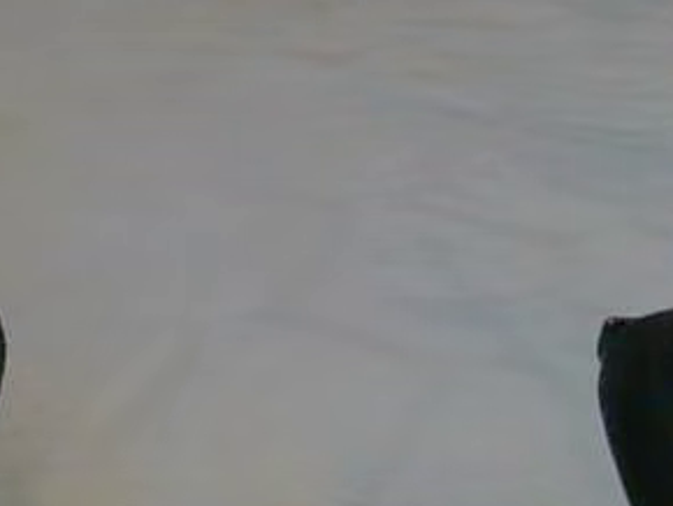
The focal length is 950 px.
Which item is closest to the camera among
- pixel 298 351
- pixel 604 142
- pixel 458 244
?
pixel 298 351

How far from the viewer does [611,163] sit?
1.758ft

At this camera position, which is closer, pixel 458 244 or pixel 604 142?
pixel 458 244

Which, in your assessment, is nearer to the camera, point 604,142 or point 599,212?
point 599,212

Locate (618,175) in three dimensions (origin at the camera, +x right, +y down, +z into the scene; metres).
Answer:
(0.148, -0.041, 0.524)

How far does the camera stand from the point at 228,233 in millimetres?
497

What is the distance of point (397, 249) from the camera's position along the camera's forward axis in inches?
18.77

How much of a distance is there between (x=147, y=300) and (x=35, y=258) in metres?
0.078

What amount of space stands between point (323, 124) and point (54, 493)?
316mm

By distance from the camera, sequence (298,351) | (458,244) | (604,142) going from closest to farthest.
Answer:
(298,351), (458,244), (604,142)

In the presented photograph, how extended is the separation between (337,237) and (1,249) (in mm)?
181

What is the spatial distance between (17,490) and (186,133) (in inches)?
11.84

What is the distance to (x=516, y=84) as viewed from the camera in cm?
62.4

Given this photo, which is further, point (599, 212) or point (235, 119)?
point (235, 119)

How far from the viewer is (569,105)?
0.594 m

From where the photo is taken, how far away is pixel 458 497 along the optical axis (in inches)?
13.64

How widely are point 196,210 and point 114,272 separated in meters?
0.068

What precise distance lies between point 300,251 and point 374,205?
57 millimetres

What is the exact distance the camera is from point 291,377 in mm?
399

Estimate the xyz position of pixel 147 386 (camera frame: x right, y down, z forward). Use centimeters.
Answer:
(-8.1, 5.7, 39.7)

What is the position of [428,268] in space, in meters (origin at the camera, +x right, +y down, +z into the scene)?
(0.043, 0.007, 0.462)

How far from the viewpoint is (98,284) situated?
0.462 metres

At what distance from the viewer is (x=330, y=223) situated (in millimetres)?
498
